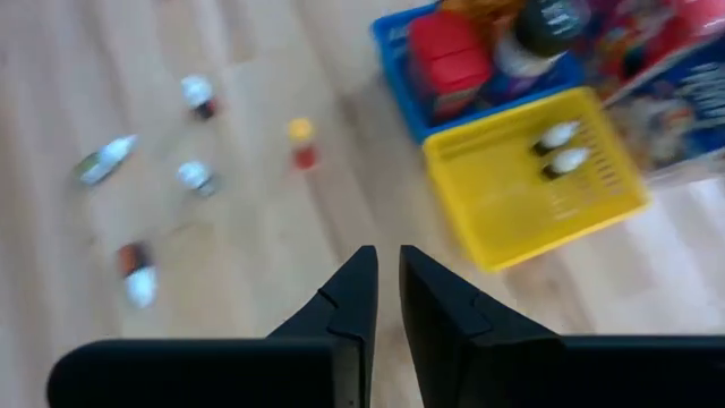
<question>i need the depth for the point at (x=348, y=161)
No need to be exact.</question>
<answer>34 centimetres</answer>
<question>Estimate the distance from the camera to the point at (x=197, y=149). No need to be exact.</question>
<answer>33 centimetres</answer>
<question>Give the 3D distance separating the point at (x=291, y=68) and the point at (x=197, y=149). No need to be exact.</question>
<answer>12 centimetres</answer>
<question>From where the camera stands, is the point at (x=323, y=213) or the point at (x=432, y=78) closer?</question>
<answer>the point at (x=432, y=78)</answer>
